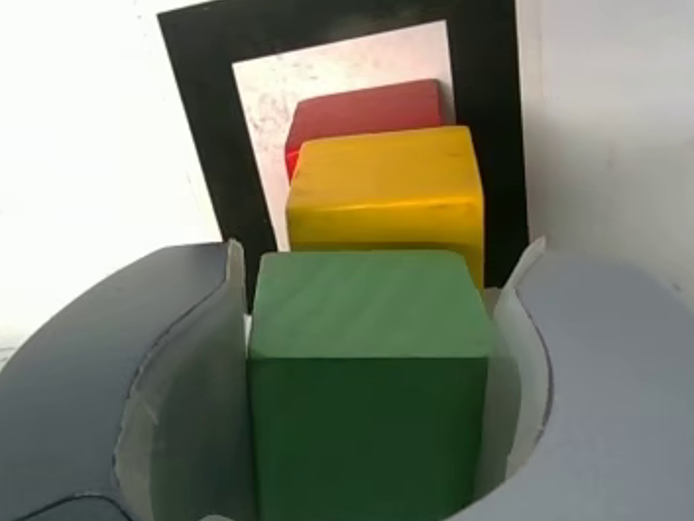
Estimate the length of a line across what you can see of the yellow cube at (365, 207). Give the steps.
True span ≈ 3.9 cm
Endpoints: (288, 207), (482, 207)
Span in the image = 482 − 288 = 194 px
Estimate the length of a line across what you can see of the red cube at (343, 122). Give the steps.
True span ≈ 4.6 cm
Endpoints: (285, 144), (439, 88)
Span in the image = √((439 − 285)² + (144 − 88)²) = 164 px
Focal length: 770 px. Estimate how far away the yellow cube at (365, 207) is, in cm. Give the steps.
Depth = focal length × true span ÷ span in the image = 770 × 3.9 ÷ 194 = 15.5 cm
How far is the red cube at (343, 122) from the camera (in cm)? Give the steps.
Depth = focal length × true span ÷ span in the image = 770 × 4.6 ÷ 164 = 21.6 cm
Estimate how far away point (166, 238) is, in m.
0.264
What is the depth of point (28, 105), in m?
0.244
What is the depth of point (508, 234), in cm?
24.2
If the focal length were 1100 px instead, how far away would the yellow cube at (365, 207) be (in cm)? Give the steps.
Depth = focal length × true span ÷ span in the image = 1100 × 3.9 ÷ 194 = 22.1 cm
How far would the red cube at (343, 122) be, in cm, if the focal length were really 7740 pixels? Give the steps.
Depth = focal length × true span ÷ span in the image = 7740 × 4.6 ÷ 164 = 217.1 cm
